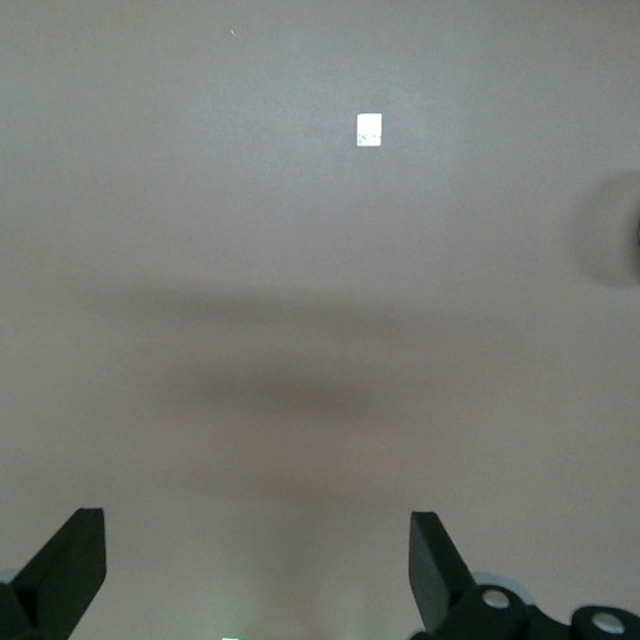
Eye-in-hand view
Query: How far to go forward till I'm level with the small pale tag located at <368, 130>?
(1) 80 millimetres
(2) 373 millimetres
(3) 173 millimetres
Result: (2) 373 millimetres
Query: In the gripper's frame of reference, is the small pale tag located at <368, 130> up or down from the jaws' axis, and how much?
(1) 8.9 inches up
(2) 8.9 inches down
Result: (1) 8.9 inches up
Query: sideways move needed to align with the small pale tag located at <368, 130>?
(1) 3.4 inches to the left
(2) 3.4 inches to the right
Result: (2) 3.4 inches to the right
